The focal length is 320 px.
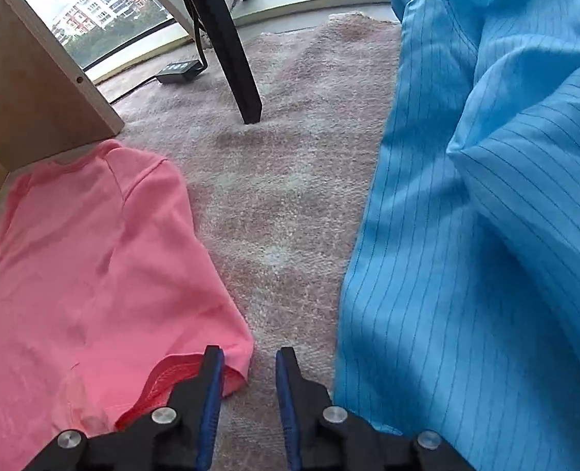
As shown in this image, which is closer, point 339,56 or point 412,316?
point 412,316

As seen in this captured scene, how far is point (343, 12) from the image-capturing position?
8.41 inches

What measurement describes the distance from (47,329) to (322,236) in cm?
24.2

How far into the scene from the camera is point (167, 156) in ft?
0.725

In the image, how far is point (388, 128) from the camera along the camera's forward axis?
0.454 ft

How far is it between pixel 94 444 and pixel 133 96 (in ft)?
1.145

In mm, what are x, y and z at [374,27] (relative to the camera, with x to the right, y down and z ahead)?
(67, -156, 194)

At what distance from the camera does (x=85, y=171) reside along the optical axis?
26.3 cm

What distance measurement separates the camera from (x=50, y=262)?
0.239m

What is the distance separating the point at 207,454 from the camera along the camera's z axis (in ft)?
0.206

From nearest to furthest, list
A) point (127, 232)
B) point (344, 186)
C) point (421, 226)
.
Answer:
point (421, 226)
point (344, 186)
point (127, 232)

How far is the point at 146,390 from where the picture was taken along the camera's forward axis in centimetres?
13.2

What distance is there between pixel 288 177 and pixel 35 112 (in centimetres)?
35.1

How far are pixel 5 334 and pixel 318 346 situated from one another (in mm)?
364

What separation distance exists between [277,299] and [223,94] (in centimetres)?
16.7

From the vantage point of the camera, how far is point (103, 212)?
21.9 cm

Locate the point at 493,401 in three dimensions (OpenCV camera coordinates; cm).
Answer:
(6.5, 4.8, 7.3)

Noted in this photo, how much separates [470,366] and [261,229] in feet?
0.379

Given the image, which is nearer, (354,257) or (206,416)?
(206,416)

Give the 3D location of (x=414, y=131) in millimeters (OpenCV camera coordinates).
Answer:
(59, -49, 135)

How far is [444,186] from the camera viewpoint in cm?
12.6

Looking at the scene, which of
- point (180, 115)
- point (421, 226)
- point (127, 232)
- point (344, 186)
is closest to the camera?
point (421, 226)

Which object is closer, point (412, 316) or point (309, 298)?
point (412, 316)
